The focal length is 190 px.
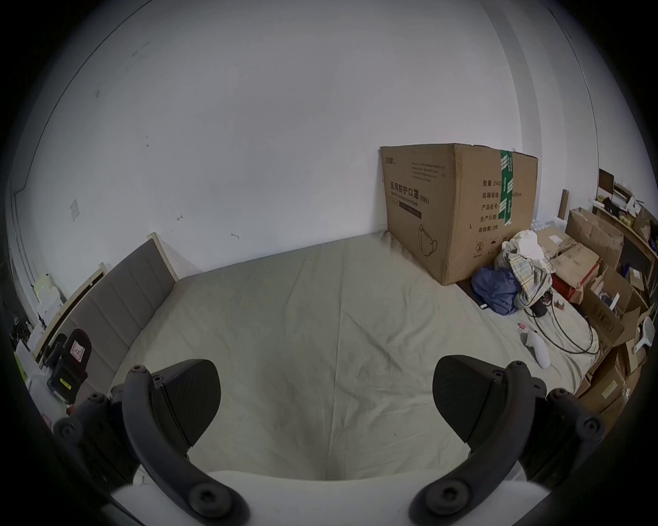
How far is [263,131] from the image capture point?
2.706ft

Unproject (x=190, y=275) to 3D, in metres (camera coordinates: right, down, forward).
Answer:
(-0.983, 0.084, 1.150)

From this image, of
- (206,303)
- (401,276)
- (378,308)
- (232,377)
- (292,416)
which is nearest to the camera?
(292,416)

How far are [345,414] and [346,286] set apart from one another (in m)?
0.477

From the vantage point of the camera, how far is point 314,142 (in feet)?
2.928

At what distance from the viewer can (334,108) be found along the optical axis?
805mm

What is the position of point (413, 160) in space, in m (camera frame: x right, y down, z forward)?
(0.332, -0.406, 0.649)

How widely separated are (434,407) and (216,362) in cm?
63.8

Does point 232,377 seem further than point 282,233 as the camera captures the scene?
No

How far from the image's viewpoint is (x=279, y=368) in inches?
19.12

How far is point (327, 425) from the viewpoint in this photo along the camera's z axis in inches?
13.19

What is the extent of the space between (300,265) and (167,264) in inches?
39.18

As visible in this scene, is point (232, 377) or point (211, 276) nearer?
point (232, 377)

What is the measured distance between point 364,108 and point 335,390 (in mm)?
1221

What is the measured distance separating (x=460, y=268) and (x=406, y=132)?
32.32 inches

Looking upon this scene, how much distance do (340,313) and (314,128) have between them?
90.0 centimetres

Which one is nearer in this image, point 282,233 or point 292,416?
point 292,416

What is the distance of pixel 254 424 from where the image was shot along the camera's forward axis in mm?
342

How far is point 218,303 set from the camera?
0.804 meters

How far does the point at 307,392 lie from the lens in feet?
1.355

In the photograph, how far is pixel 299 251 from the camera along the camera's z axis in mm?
1105

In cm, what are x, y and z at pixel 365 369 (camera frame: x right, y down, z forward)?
(9.2, 27.0, 44.6)

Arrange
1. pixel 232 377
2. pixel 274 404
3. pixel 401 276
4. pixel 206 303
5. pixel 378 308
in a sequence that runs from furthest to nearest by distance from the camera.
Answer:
pixel 206 303 → pixel 401 276 → pixel 378 308 → pixel 232 377 → pixel 274 404
